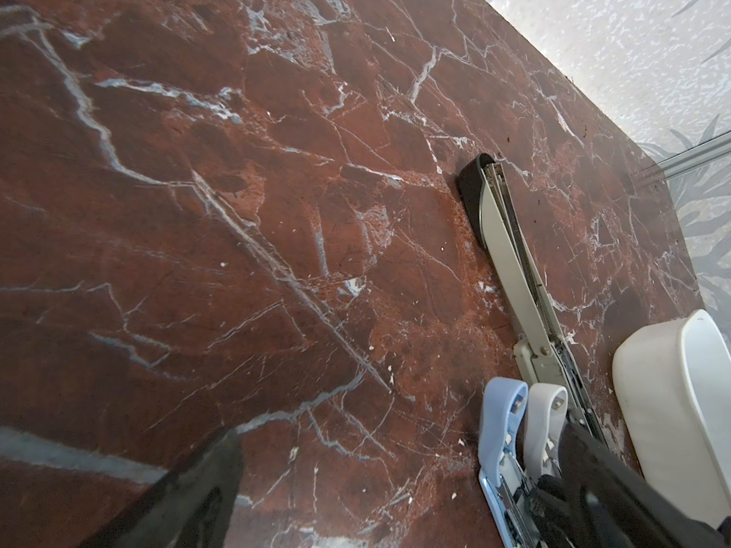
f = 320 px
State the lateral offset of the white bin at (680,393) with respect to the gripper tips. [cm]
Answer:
23.2 cm right.
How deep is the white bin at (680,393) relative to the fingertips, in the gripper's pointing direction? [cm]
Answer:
12.6 cm.
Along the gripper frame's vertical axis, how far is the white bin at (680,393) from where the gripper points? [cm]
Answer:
12.2 cm down.
